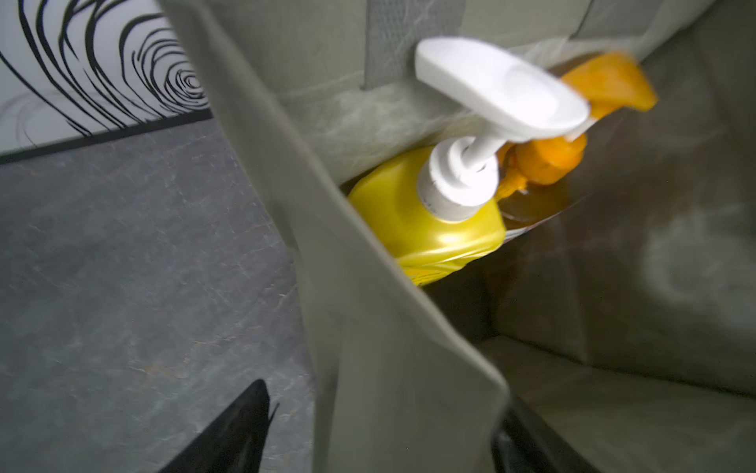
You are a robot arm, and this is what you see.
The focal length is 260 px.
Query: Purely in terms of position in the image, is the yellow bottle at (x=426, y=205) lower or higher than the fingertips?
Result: Higher.
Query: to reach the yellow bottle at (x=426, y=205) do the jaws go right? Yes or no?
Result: Yes.
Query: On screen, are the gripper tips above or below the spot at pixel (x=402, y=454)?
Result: Above.
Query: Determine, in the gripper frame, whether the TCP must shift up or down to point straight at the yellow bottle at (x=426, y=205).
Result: up
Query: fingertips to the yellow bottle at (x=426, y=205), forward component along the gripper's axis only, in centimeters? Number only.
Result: 6.3
